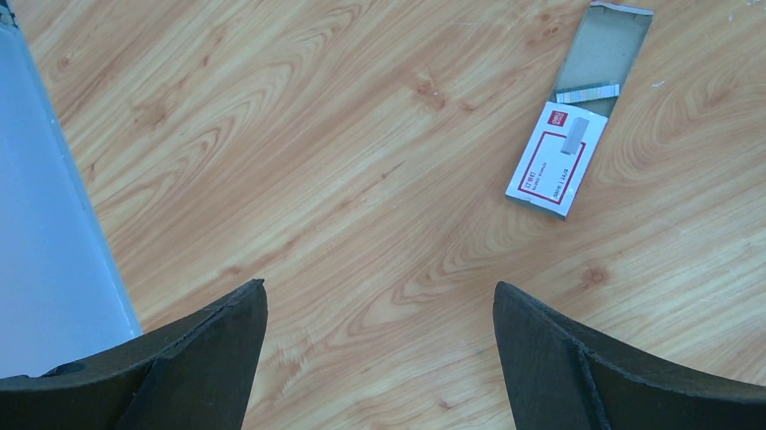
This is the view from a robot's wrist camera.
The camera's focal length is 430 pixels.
How far do I shift left or right to line up with the box @ (x=613, y=27)? (Unit: cm) 14.8 right
How far ahead of the fingertips is the box @ (x=613, y=27), measured along the gripper's pointing direction? (Unit: cm) Digits only. 19.5
